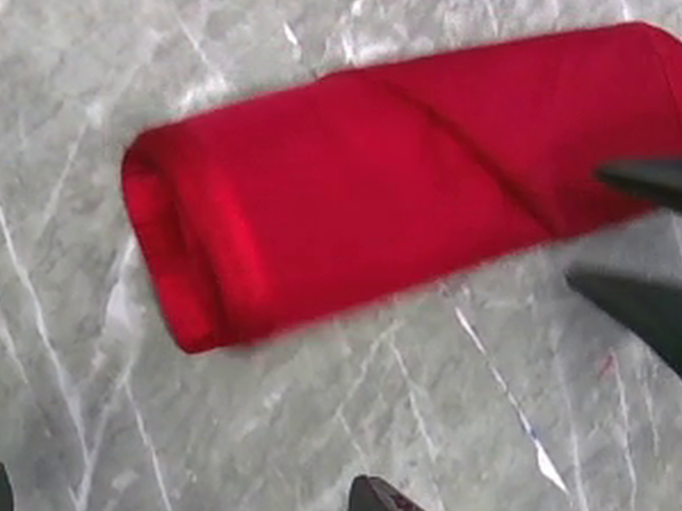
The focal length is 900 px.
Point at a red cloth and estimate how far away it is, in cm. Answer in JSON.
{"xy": [297, 206], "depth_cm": 28.4}
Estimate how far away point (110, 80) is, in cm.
29.9
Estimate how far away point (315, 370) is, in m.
0.322
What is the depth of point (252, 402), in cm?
31.2
